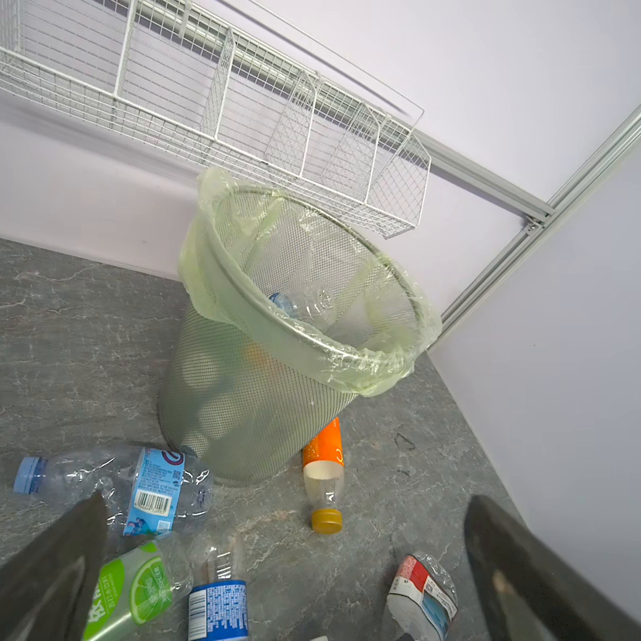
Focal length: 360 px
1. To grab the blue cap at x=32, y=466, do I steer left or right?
The answer is left.
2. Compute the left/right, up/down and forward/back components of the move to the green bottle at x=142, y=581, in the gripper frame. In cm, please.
Move the gripper 11.7cm to the left, 25.7cm down and 12.9cm forward.
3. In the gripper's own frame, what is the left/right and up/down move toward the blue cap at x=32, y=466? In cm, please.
In the gripper's own frame, pointing the fingers straight at the blue cap at x=32, y=466 calls for a shift of 24.0cm to the left and 19.9cm down.
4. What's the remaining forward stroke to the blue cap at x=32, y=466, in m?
Around 0.200m forward.
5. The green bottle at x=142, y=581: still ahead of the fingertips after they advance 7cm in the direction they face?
Yes
